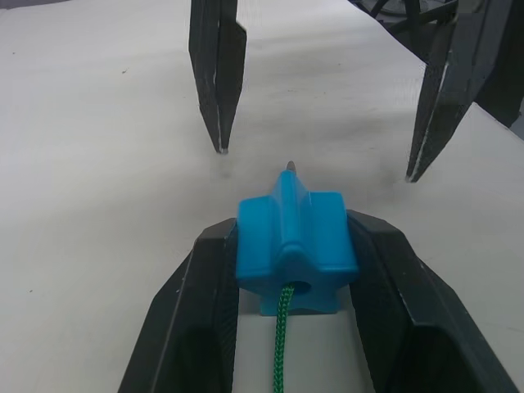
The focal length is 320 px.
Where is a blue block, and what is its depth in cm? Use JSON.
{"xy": [293, 232], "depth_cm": 7.3}
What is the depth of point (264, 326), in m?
0.09
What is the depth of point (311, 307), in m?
0.09
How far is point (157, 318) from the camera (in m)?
0.06
